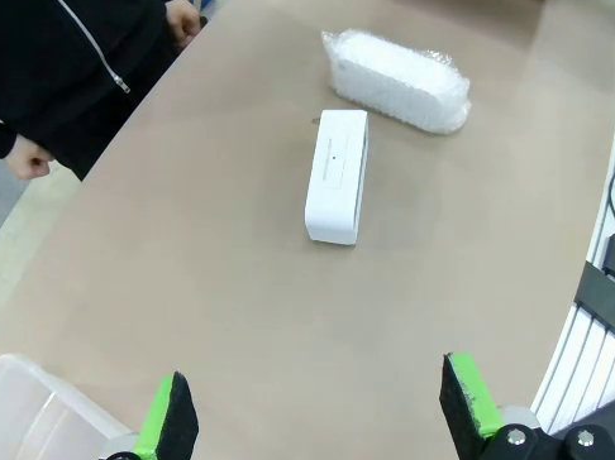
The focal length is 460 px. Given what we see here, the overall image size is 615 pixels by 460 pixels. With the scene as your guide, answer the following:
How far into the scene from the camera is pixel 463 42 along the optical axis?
1.899 ft

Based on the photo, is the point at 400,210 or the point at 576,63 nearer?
the point at 400,210

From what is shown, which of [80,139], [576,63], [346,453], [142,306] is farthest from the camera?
[80,139]

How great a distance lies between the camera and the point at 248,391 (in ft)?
1.45

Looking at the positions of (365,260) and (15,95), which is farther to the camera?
(15,95)

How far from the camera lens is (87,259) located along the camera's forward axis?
0.51 m

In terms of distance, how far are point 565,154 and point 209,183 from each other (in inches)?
17.27

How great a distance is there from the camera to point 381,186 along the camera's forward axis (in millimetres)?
510

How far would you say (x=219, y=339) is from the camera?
0.46 metres

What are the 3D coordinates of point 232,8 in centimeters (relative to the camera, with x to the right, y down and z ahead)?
(-11.3, -34.3, 64.4)

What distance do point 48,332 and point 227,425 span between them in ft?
0.81

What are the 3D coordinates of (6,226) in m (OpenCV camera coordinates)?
(-1.254, -0.022, 1.630)

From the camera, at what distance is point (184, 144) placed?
557 millimetres

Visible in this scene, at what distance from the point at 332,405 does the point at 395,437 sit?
0.07m

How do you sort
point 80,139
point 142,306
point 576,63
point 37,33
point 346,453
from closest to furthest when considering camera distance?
point 346,453 < point 142,306 < point 37,33 < point 576,63 < point 80,139

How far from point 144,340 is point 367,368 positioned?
0.24 m

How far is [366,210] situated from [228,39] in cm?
33.1

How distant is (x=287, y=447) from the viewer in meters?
0.42

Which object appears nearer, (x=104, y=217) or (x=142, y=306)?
(x=142, y=306)

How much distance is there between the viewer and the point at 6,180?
1722mm

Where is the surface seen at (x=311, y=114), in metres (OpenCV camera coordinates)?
(0.006, -0.143, 0.554)

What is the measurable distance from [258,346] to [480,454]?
1.242 feet

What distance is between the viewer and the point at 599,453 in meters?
0.08
